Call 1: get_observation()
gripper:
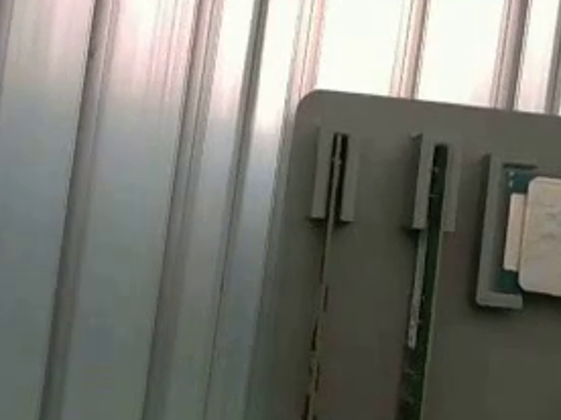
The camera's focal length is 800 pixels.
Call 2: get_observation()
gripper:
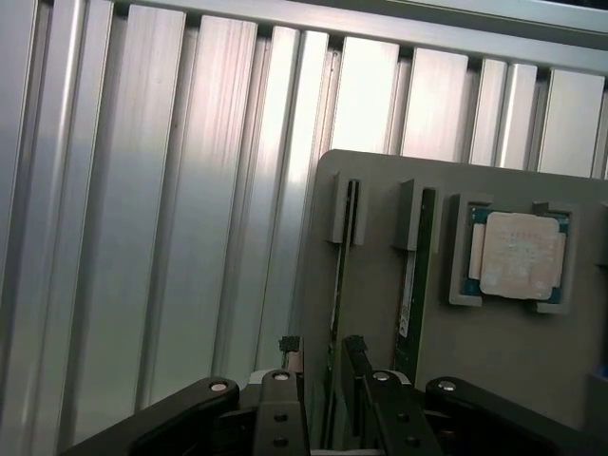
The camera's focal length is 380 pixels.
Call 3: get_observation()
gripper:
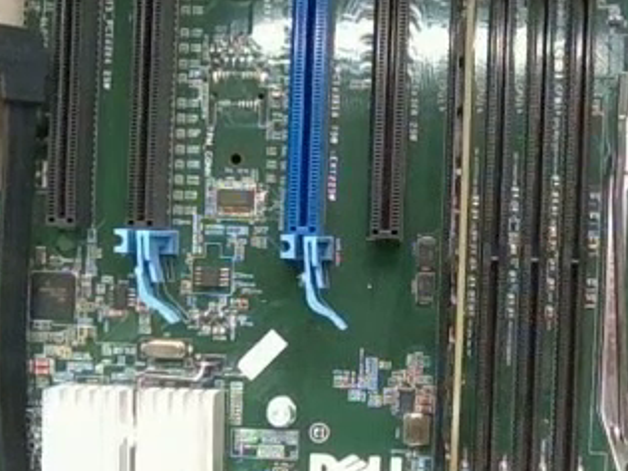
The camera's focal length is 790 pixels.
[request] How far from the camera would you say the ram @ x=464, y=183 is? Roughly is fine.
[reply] 197 mm
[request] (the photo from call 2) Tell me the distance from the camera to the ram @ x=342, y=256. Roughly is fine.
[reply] 185 mm
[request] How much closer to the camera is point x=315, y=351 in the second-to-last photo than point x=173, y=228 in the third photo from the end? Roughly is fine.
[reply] 113 mm
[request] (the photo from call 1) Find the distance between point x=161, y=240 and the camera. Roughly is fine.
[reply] 312 mm
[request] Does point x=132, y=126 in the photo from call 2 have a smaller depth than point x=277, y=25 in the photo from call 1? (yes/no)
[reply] yes
